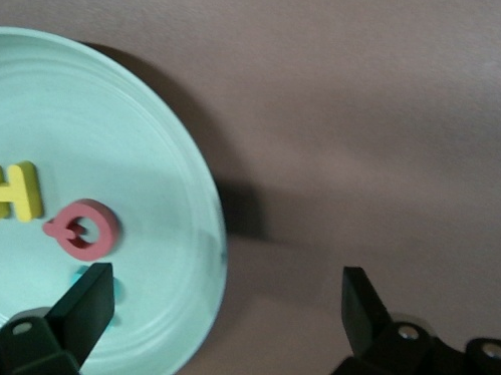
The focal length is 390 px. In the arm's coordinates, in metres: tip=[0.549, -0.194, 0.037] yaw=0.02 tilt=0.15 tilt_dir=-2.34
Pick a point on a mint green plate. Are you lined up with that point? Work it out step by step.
Mint green plate: at (59, 114)
Going straight down, the gripper lands at: (242, 239)
Offset right in the picture ~ -0.093 m
Offset up in the picture ~ 0.068 m
Picture right, in the arm's axes = (cos(yaw), sin(yaw)) = (cos(0.02), sin(0.02)) = (1.000, 0.020)
Picture up, in the arm's axes = (-sin(yaw), cos(yaw)) = (-0.020, 1.000)
Move = offset right * picture right + offset up * picture up = -0.093 * (1.000, 0.020) + 0.068 * (-0.020, 1.000) = (-0.094, 0.066) m
New position = tip + move = (0.549, -0.194) + (-0.094, 0.066) = (0.455, -0.128) m
Distance to move = sqrt((-0.094)**2 + 0.066**2) = 0.115 m
Lined up (within 0.02 m)? 0.115 >= 0.02, so no
